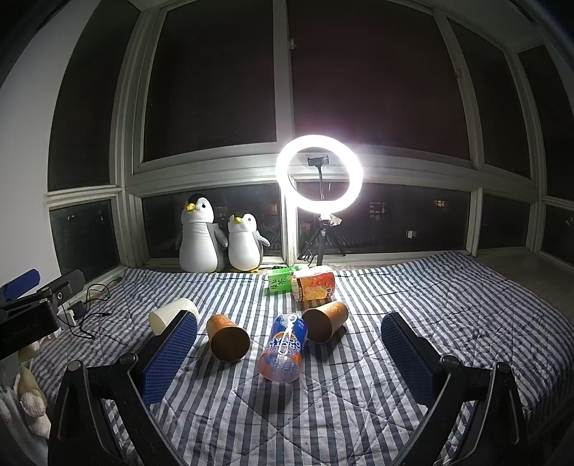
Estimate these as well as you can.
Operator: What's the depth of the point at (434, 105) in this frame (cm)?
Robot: 66.8 centimetres
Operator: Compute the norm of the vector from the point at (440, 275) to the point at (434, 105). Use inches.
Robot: 29.3 inches
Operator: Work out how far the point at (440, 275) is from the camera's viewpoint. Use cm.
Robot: 58.8 centimetres
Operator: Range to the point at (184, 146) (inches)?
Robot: 29.1 inches
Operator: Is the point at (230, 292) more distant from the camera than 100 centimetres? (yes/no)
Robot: no
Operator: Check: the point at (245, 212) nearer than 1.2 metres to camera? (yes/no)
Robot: yes
